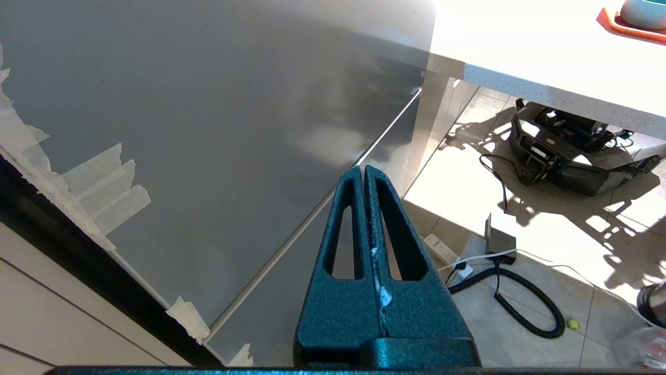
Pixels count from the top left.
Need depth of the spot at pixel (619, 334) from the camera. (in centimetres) 110.6 centimetres.
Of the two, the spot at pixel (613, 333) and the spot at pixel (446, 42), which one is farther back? The spot at pixel (613, 333).
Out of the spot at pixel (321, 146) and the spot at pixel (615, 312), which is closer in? The spot at pixel (321, 146).
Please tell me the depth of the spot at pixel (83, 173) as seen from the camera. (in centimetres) 20.1 centimetres.
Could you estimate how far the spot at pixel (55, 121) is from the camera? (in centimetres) 17.8 centimetres.
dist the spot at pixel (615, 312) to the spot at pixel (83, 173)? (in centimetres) 152.3 centimetres.
